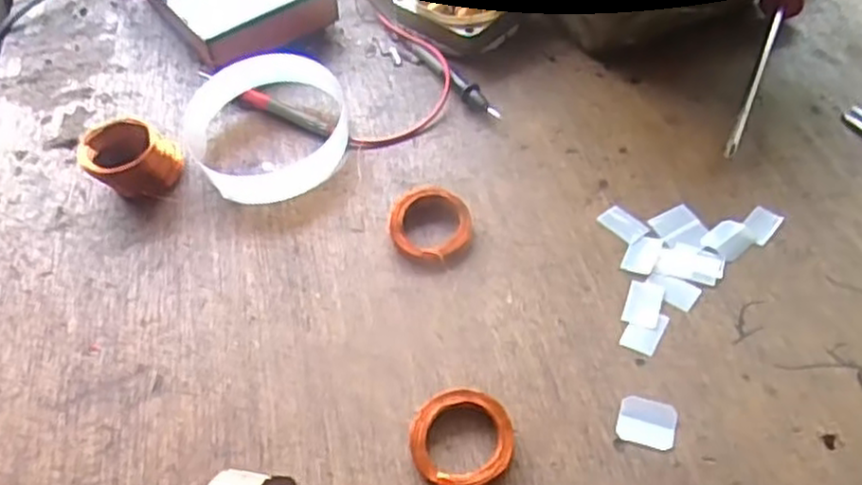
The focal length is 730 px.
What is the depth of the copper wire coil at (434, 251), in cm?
39.3
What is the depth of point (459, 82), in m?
0.463
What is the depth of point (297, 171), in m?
0.422
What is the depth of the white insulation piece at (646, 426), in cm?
31.8
